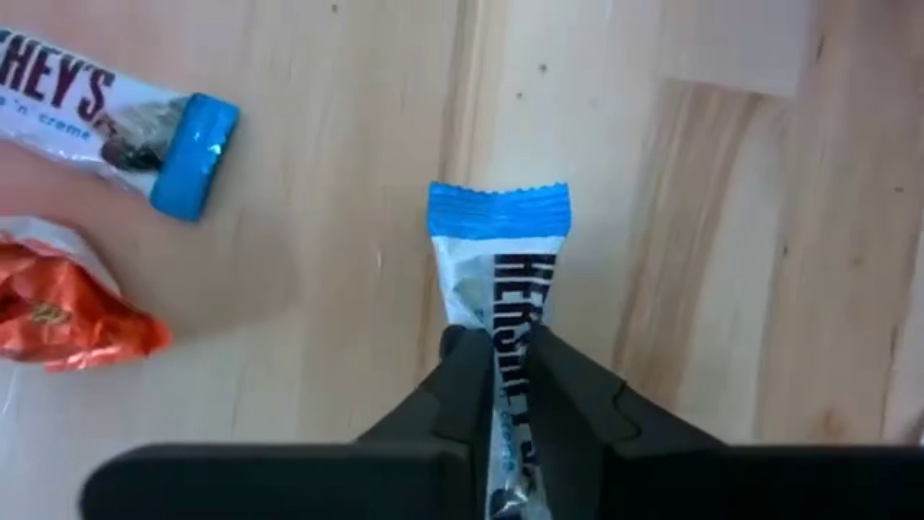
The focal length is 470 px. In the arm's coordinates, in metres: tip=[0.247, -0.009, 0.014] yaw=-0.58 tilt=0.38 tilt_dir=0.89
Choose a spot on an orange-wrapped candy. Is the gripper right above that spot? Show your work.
Orange-wrapped candy: pixel (72, 327)
Going straight down, the gripper lands at: (498, 334)
Offset right in the picture ≈ -0.100 m
Offset up in the picture ≈ 0.005 m
Picture right, in the arm's axes = (cos(yaw), sin(yaw)) = (cos(-0.58), sin(-0.58)) = (0.836, -0.548)
Picture up, in the arm's axes = (-sin(yaw), cos(yaw)) = (0.548, 0.836)
Move = offset right × picture right + offset up × picture up = -0.100 × (0.836, -0.548) + 0.005 × (0.548, 0.836) = (-0.081, 0.059) m
New position = tip + move = (0.247, -0.009) + (-0.081, 0.059) = (0.166, 0.050) m
Length of the move = √((-0.081)² + 0.059²) = 0.100 m
Lined up (within 0.02 m)? 0.100 ≥ 0.02, so no
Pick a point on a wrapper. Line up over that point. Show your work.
Wrapper: pixel (142, 135)
Going straight down, the gripper lands at: (498, 334)
Offset right in the picture ≈ -0.093 m
Offset up in the picture ≈ 0.053 m
Picture right, in the arm's axes = (cos(yaw), sin(yaw)) = (cos(-0.58), sin(-0.58)) = (0.836, -0.548)
Picture up, in the arm's axes = (-sin(yaw), cos(yaw)) = (0.548, 0.836)
Move = offset right × picture right + offset up × picture up = -0.093 × (0.836, -0.548) + 0.053 × (0.548, 0.836) = (-0.049, 0.095) m
New position = tip + move = (0.247, -0.009) + (-0.049, 0.095) = (0.198, 0.086) m
Length of the move = √((-0.049)² + 0.095²) = 0.107 m
Lined up before moving (within 0.02 m)? 0.107 ≥ 0.02, so no
